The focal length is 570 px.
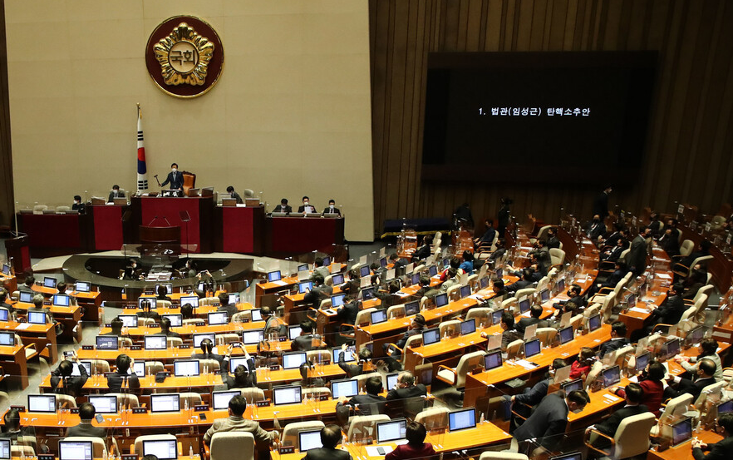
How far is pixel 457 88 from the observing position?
1695cm

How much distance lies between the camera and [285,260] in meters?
16.0

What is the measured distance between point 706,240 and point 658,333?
5.09 metres

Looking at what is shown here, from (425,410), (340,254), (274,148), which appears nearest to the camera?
(425,410)

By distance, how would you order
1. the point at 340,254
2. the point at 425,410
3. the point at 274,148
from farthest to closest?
the point at 274,148 → the point at 340,254 → the point at 425,410

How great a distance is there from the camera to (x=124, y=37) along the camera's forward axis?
16965 millimetres

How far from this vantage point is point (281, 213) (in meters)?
16.1

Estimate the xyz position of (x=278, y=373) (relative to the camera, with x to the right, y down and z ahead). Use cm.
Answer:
(-116, 190, 761)

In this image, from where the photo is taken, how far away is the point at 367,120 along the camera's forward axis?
17210 millimetres

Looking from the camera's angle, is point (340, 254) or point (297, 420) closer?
point (297, 420)

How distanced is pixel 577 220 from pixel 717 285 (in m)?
5.90

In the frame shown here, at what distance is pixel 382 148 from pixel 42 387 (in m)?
12.7

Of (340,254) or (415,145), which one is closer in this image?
(340,254)

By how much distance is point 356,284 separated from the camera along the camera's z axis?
1164 cm

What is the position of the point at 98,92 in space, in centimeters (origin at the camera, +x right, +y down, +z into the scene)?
(-808, -413, 1732)

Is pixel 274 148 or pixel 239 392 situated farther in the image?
pixel 274 148

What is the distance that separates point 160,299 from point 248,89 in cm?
825

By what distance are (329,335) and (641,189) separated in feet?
41.2

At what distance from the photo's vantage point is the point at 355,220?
1784 cm

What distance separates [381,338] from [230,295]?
12.0 ft

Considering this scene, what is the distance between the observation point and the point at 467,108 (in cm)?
1702

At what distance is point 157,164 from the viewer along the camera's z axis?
17739 millimetres

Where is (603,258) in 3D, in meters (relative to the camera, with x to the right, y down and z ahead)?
(5.46, 0.65, 13.23)
